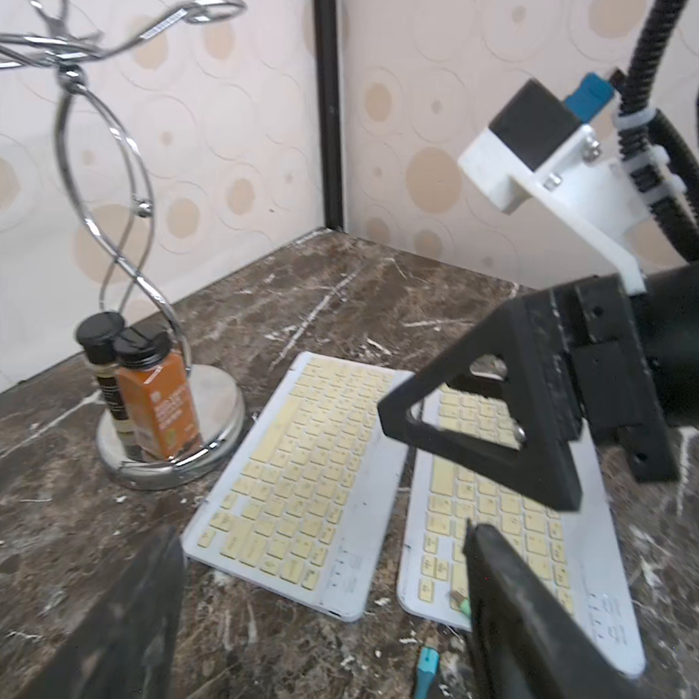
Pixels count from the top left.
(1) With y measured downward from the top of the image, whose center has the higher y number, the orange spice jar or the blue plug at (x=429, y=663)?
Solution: the blue plug
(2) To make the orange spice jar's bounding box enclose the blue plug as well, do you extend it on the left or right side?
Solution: right
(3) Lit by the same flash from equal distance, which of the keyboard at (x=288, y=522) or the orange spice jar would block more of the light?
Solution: the keyboard
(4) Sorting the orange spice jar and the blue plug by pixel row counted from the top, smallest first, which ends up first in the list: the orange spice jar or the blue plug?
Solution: the orange spice jar
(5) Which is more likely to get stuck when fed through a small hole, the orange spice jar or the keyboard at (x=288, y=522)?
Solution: the keyboard
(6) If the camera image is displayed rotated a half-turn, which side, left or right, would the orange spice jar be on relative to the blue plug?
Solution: right
